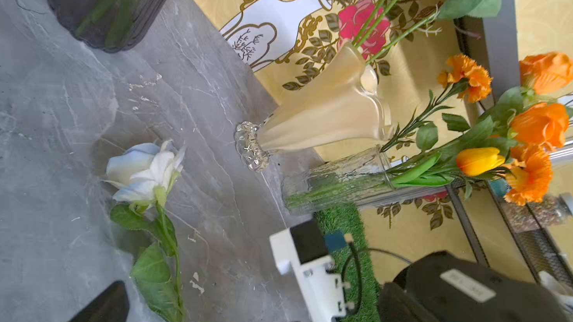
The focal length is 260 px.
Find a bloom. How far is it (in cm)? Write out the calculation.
Position in the image: (547, 70)
Edge pixels: (545, 54), (552, 92)
Apparent size = sqrt((552 - 545)^2 + (92 - 54)^2) = 39 px
Physical size ≈ 5.6 cm
Depth = focal length * physical size / apparent size = 260 * 5.6 / 39 = 37.3 cm
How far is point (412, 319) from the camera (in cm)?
7.4
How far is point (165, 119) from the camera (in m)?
0.348
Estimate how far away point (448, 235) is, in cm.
73.7
